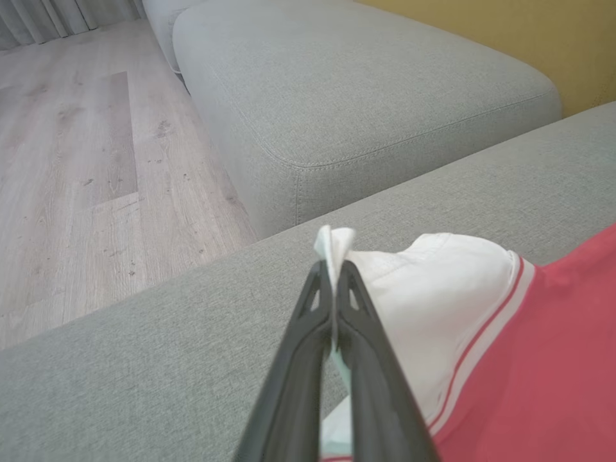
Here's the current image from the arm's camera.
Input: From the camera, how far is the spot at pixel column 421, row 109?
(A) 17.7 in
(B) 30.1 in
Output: (A)
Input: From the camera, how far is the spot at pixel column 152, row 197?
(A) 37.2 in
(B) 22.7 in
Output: (A)
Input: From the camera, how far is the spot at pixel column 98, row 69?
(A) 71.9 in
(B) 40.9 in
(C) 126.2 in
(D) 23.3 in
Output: (A)
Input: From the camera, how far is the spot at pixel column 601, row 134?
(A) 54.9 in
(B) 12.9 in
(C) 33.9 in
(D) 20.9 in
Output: (B)
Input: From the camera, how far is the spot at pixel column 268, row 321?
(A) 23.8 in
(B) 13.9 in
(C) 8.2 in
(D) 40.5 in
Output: (C)
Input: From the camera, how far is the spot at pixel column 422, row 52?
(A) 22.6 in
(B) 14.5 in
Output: (A)
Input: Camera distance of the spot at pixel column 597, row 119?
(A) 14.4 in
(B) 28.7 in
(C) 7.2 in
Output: (A)
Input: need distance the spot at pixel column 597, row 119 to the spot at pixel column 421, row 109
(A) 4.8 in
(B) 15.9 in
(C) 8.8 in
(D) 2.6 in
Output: (C)
